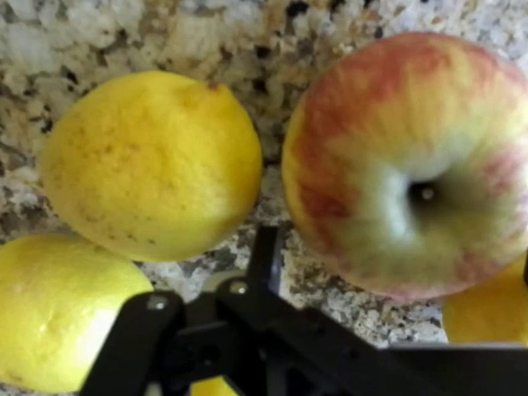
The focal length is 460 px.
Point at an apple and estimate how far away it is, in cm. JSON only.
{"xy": [421, 168], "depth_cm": 12.2}
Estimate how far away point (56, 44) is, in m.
0.165
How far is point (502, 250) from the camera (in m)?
0.132
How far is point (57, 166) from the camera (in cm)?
13.3
